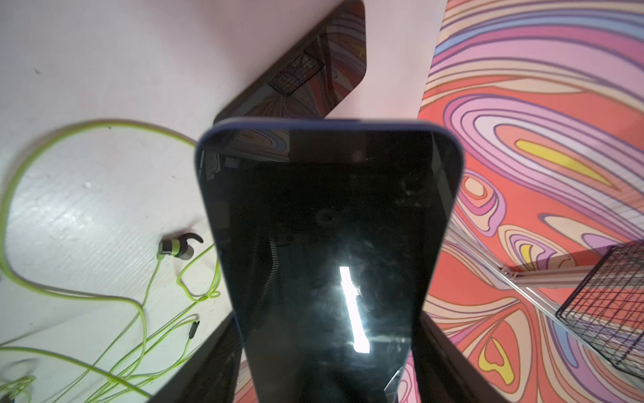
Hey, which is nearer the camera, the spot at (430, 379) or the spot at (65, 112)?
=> the spot at (430, 379)
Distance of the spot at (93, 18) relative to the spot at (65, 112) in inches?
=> 1.6 in
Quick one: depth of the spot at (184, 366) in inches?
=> 2.6 in
